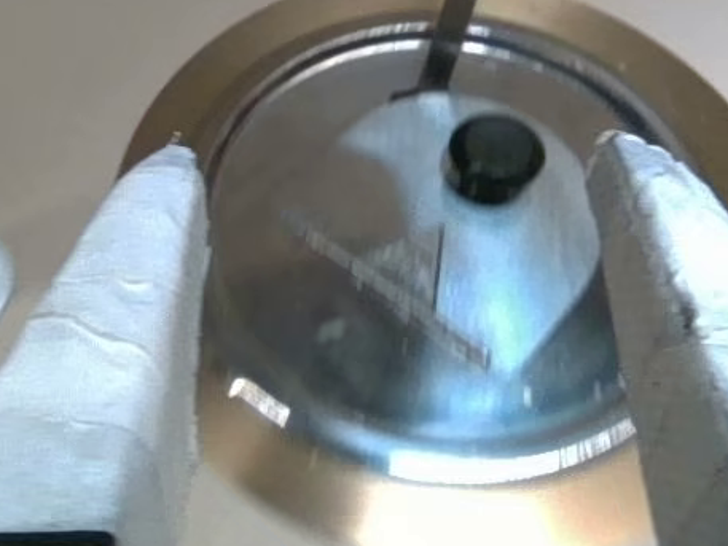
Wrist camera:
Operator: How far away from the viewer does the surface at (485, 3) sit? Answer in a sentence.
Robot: The depth of the surface at (485, 3) is 54.7 cm.
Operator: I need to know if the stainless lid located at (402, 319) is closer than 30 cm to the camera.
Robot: nope
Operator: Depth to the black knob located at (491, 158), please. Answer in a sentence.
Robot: The distance between the lens and the black knob located at (491, 158) is 46.8 cm.
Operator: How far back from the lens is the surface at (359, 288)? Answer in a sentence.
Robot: The image puts the surface at (359, 288) at a depth of 45.8 cm.
